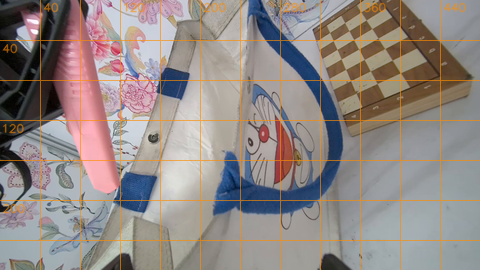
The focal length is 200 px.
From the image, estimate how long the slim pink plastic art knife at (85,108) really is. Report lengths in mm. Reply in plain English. End to end, the slim pink plastic art knife at (85,108) spans about 118 millimeters.
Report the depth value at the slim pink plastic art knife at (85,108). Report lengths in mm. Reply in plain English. The slim pink plastic art knife at (85,108) sits 146 millimeters from the camera.
